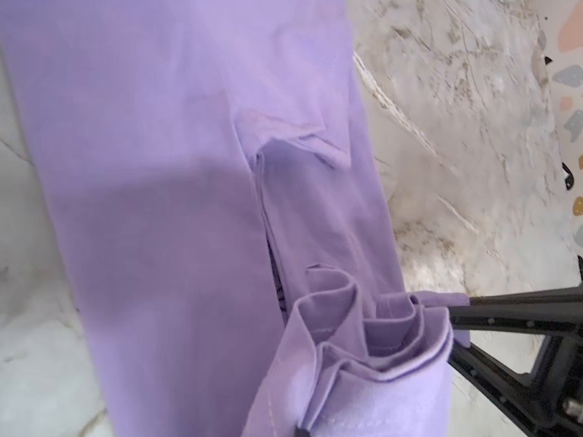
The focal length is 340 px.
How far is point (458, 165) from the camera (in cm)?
32.4
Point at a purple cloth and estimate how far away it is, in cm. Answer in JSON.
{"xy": [179, 49], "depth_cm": 16.7}
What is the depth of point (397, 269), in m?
0.25
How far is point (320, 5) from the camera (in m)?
0.23
